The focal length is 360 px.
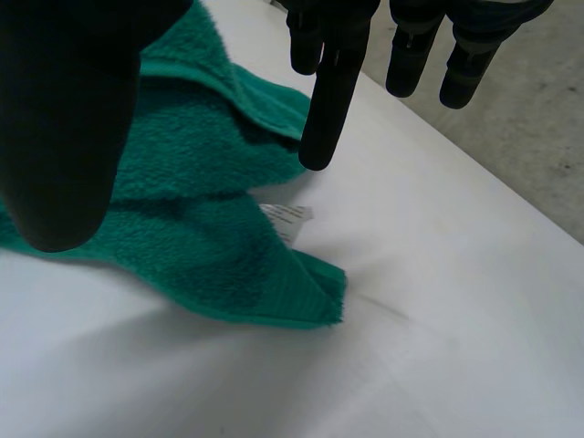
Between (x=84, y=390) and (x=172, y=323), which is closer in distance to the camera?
(x=84, y=390)

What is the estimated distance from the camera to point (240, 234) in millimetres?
219

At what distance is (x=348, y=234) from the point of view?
0.289 m

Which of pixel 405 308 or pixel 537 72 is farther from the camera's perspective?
pixel 537 72

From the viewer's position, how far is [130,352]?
15.4cm

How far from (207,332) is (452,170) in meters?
0.479

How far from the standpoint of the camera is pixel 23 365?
0.445 feet

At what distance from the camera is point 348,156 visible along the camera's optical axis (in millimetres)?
398

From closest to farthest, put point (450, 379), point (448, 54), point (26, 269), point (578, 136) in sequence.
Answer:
point (26, 269) < point (450, 379) < point (578, 136) < point (448, 54)

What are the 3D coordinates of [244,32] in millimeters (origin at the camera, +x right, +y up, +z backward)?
(-73, 301, -586)

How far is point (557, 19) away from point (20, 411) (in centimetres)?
75.5

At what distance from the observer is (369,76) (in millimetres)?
781

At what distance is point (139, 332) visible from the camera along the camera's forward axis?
162 millimetres

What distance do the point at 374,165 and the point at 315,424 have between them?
30.5 cm

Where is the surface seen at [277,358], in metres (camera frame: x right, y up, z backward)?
(-0.006, -0.072, -0.181)

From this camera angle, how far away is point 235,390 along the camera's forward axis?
160 millimetres

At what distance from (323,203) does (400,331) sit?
0.122m

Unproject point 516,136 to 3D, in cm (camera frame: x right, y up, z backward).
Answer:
(38.7, 13.6, -60.7)

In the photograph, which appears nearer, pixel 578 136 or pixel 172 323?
pixel 172 323

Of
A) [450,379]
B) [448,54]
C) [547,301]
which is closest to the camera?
[450,379]

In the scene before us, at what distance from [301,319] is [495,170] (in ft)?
1.917

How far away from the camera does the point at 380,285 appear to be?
10.20 inches

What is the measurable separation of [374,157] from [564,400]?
0.933ft
